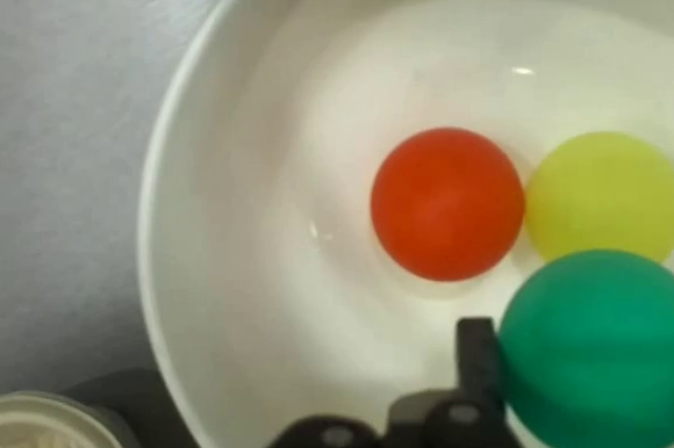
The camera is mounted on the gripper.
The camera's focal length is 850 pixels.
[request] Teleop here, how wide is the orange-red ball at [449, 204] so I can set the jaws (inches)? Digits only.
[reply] 1.5
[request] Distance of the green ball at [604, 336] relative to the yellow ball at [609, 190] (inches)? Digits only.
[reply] 2.6
